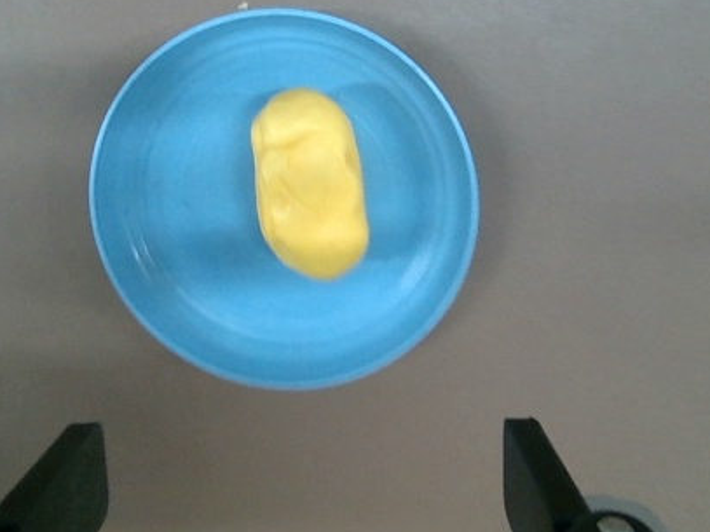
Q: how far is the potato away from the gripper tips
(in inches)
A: approximately 6 inches
